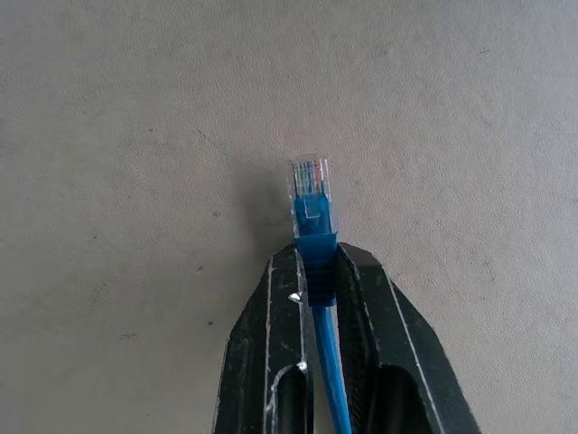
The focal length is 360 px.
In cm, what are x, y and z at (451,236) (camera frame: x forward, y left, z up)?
(11.0, -5.2, -0.6)

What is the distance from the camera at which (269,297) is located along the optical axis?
0.07 metres

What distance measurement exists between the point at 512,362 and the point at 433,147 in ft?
0.23

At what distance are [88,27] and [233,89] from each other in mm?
42

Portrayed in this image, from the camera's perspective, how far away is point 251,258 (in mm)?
103

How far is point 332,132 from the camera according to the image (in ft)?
0.34

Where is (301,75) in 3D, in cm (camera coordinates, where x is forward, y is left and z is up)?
(10.4, -0.5, 4.1)

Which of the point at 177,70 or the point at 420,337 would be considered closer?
the point at 420,337

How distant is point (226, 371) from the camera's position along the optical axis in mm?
60

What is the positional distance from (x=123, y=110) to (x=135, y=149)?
0.45 inches

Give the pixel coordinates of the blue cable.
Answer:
(312, 225)

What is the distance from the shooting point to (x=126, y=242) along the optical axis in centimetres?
9.9

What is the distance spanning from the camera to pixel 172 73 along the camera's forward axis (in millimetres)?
100

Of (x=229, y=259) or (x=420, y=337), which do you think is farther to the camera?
(x=229, y=259)

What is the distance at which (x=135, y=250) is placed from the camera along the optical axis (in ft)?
0.33

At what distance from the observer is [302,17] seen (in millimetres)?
103

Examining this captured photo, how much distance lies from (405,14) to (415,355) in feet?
0.32

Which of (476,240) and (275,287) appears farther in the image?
(476,240)
